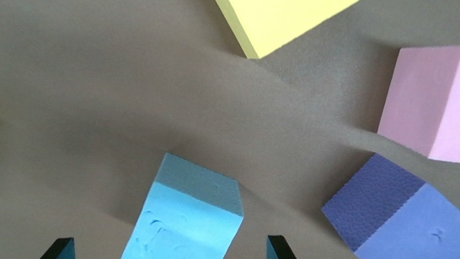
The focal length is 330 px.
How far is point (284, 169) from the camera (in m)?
0.249
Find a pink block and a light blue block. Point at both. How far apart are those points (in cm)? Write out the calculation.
Pink block: pixel (421, 110), depth ≈ 19.7 cm
Light blue block: pixel (191, 215), depth ≈ 19.8 cm
Gap across the image ≈ 15.4 cm
Depth gap = 19.8 − 19.7 = 0.1 cm
Total distance = √(gap across the image² + depth gap²) = √(15.4² + 0.1²) = 15.4 cm
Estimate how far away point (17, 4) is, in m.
0.236
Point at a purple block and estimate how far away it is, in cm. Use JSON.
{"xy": [398, 223], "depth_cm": 19.3}
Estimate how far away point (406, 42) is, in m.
0.226
